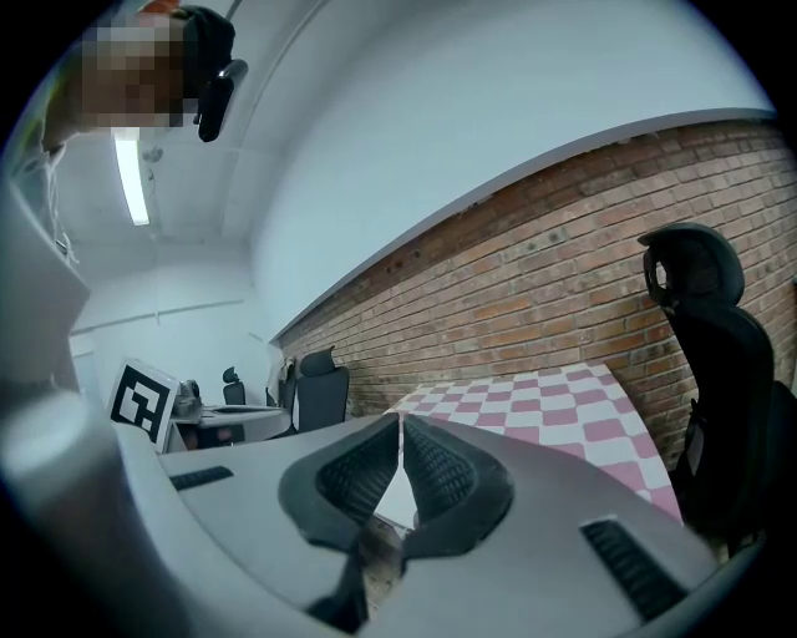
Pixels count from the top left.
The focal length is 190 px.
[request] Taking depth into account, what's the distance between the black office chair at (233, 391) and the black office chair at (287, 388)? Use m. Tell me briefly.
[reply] Approximately 0.980m.
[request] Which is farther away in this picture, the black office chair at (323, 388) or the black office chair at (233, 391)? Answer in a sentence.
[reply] That's the black office chair at (233, 391).
